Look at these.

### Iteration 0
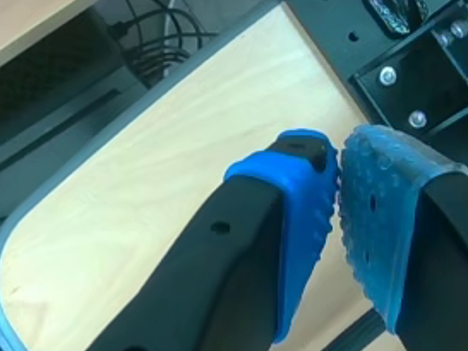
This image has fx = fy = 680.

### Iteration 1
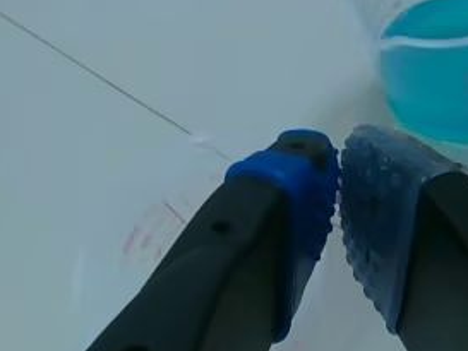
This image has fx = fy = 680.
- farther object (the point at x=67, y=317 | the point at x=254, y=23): the point at x=254, y=23
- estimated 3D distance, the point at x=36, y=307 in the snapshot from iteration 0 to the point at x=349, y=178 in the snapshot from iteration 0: 11.9 in
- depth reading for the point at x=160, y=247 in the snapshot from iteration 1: 14.2 in
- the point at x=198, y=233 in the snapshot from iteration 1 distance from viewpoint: 3.7 in
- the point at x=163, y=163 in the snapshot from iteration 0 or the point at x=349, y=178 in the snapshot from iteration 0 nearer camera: the point at x=349, y=178 in the snapshot from iteration 0
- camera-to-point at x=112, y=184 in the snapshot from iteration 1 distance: 15.6 in
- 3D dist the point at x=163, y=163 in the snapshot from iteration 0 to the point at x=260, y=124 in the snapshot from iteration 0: 2.4 in
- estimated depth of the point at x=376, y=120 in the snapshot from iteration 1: 14.0 in
